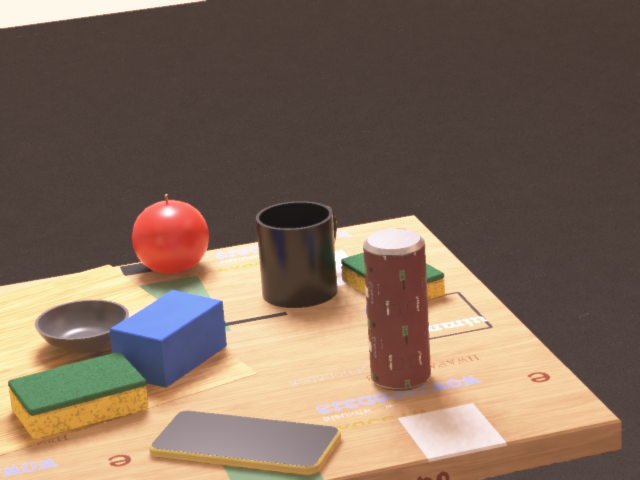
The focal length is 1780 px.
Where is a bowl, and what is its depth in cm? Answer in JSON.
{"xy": [80, 324], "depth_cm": 169.6}
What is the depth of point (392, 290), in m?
1.50
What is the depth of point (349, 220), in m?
4.21
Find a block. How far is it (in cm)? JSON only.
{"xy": [171, 336], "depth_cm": 157.0}
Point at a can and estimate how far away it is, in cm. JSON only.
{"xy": [397, 309], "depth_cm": 151.0}
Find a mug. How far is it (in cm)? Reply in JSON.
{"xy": [297, 254], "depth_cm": 169.8}
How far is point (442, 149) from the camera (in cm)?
462.8
